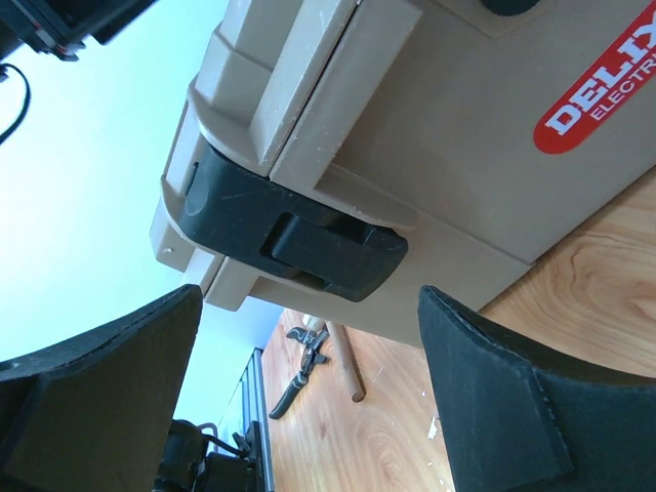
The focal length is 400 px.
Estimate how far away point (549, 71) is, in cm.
17.0
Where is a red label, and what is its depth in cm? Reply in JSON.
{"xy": [625, 67], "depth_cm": 16.8}
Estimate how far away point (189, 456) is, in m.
0.47
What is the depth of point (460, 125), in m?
0.19
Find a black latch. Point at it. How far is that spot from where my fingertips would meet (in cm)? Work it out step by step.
Where the fingertips would meet: at (307, 296), depth: about 14.9 cm
Black latch: at (242, 215), depth: about 17.8 cm
Forward = object depth - fingertip depth = 17.8 - 14.9 = 2.9 cm
Right of the fingertips: about -3.0 cm
Down from the fingertips: about -3.2 cm
Distance = sqrt(forward^2 + right^2 + down^2) = sqrt(2.9^2 + (-3.0)^2 + (-3.2)^2) = 5.3 cm
